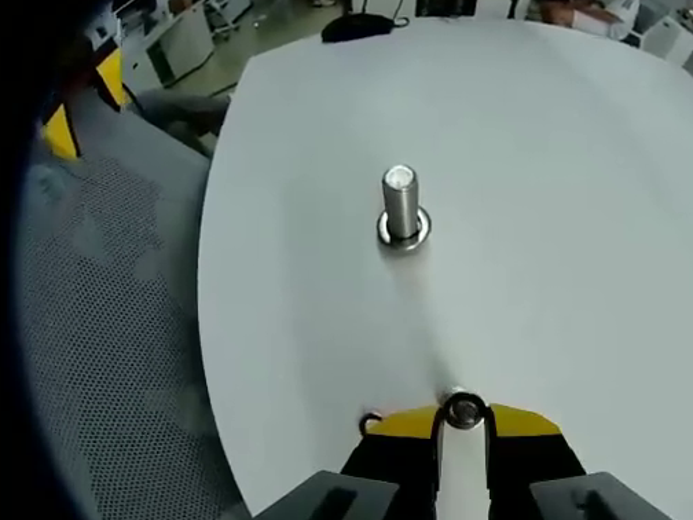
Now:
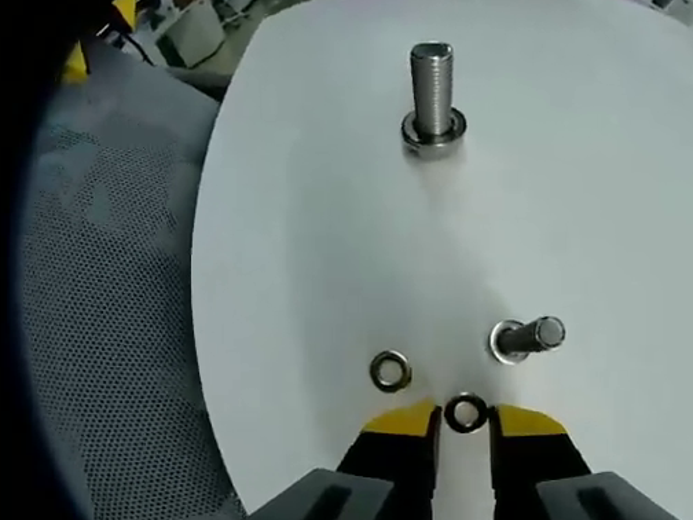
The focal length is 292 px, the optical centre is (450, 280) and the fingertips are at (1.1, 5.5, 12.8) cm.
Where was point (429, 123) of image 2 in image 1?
[399, 229]
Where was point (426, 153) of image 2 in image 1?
[398, 251]
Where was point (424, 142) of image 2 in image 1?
[395, 242]
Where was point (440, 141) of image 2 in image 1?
[409, 242]
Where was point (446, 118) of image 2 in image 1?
[413, 224]
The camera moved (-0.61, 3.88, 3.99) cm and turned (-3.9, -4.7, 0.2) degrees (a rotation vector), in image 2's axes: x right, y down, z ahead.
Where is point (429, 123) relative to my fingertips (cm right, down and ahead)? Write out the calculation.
Match in image 1: (399, 229)
Lens distortion: too large to triangulate
Estimated depth ≈ 13.7 cm
Right of the camera ≈ -1.1 cm
Down from the camera ≈ -8.3 cm
Offset = (right, down, depth) - fingertips = (-1.1, -8.3, 13.7) - (1.1, 5.5, 12.8) = (-2.2, -13.8, 0.9) cm
Between the fingers? no
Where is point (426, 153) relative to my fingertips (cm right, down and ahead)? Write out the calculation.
Match in image 1: (398, 251)
Lens distortion: too large to triangulate
Estimated depth ≈ 15.3 cm
Right of the camera ≈ -1.3 cm
Down from the camera ≈ -7.2 cm
Offset = (right, down, depth) - fingertips = (-1.3, -7.2, 15.3) - (1.1, 5.5, 12.8) = (-2.4, -12.7, 2.5) cm
Between the fingers? no
